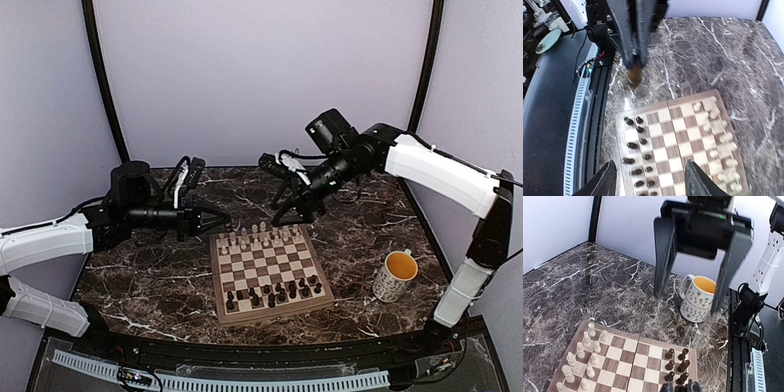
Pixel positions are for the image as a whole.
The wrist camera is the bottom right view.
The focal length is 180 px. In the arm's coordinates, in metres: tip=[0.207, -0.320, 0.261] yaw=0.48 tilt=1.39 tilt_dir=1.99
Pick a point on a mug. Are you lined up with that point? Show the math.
Mug: at (699, 297)
Spot straight below the gripper: (680, 389)
Offset right in the picture ≈ 0.105 m
Offset up in the picture ≈ 0.344 m
Picture right, in the arm's axes = (cos(yaw), sin(yaw)) = (cos(0.48), sin(0.48)) = (0.887, 0.462)
Picture up, in the arm's axes = (-sin(yaw), cos(yaw)) = (-0.462, 0.887)
Move = offset right × picture right + offset up × picture up = 0.105 × (0.887, 0.462) + 0.344 × (-0.462, 0.887) = (-0.066, 0.354) m
New position = tip + move = (0.207, -0.320) + (-0.066, 0.354) = (0.141, 0.034) m
Length of the move = √((-0.066)² + 0.354²) = 0.360 m
Lined up (within 0.02 m)? 0.360 ≥ 0.02, so no
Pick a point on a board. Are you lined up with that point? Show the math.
Board: at (645, 367)
Spot straight below the gripper: (680, 389)
Offset right in the picture ≈ -0.004 m
Offset up in the picture ≈ 0.150 m
Picture right, in the arm's axes = (cos(yaw), sin(yaw)) = (cos(0.48), sin(0.48)) = (0.887, 0.462)
Picture up, in the arm's axes = (-sin(yaw), cos(yaw)) = (-0.462, 0.887)
Move = offset right × picture right + offset up × picture up = -0.004 × (0.887, 0.462) + 0.150 × (-0.462, 0.887) = (-0.073, 0.131) m
New position = tip + move = (0.207, -0.320) + (-0.073, 0.131) = (0.134, -0.189) m
Length of the move = √((-0.073)² + 0.131²) = 0.150 m
Lined up (within 0.02 m)? 0.150 ≥ 0.02, so no
